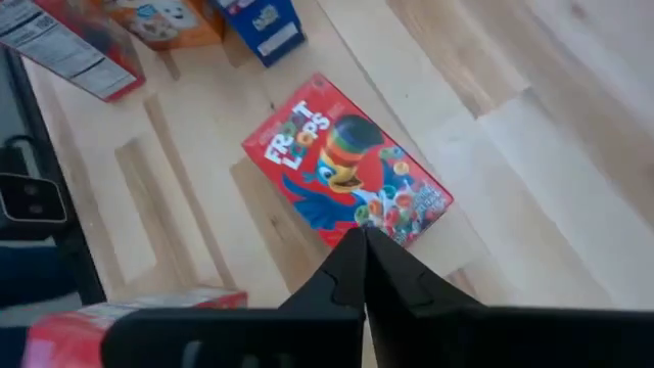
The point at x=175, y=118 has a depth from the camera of 28.0 centimetres.
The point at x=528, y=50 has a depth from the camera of 22.9 centimetres.
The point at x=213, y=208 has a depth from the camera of 25.7 centimetres.
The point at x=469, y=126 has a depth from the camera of 22.8 centimetres.
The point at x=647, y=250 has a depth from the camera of 19.3 centimetres.
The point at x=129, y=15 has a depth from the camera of 25.0 centimetres.
